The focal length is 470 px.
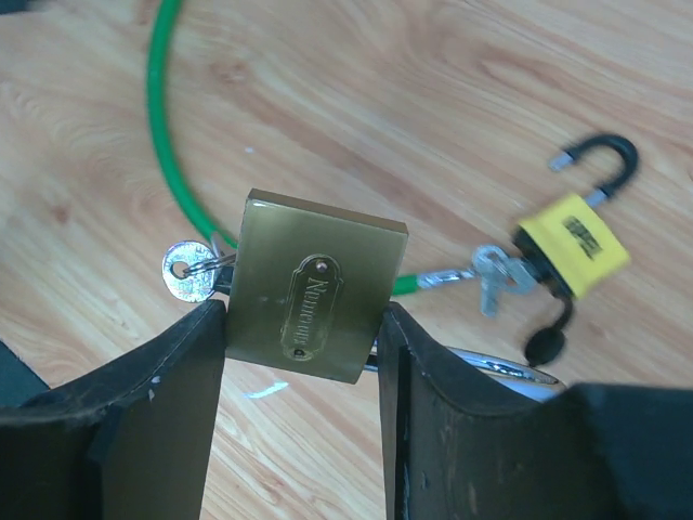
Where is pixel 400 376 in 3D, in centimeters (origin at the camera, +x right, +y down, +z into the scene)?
(1.2, 2.6, 10.4)

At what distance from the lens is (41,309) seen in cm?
34.2

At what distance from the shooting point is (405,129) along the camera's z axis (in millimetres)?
288

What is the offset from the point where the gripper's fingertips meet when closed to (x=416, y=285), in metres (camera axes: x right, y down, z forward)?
(0.057, -0.002, 0.128)

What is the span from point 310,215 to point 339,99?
0.196 metres

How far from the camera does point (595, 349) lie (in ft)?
0.872

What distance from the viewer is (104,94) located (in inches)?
13.14

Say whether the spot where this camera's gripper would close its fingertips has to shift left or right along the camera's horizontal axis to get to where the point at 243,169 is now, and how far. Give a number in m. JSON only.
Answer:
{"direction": "left", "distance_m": 0.053}

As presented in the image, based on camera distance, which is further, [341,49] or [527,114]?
[341,49]

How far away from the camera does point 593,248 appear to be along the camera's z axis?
24.2cm

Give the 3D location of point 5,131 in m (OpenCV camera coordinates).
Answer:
(-0.275, -0.104, 0.353)

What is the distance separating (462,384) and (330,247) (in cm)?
5.7

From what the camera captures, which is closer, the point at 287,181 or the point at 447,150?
the point at 447,150

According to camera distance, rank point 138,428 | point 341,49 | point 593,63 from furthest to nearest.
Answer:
point 341,49
point 593,63
point 138,428

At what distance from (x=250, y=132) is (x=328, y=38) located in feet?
0.259

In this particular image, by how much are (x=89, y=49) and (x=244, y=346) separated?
0.317 m

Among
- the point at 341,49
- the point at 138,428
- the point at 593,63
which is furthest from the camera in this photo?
the point at 341,49

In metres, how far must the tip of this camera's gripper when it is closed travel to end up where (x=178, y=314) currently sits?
0.199

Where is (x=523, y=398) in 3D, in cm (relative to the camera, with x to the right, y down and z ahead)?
(2.8, 2.2, 7.6)

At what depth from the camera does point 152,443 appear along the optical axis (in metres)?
0.088

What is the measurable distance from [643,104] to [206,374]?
10.57 inches

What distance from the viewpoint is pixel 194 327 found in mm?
117

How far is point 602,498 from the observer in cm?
3.8

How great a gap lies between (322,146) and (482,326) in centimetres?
14.8

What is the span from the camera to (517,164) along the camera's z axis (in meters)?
0.275

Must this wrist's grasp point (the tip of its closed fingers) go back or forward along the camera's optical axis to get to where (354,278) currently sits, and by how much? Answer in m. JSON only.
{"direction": "back", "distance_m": 0.018}
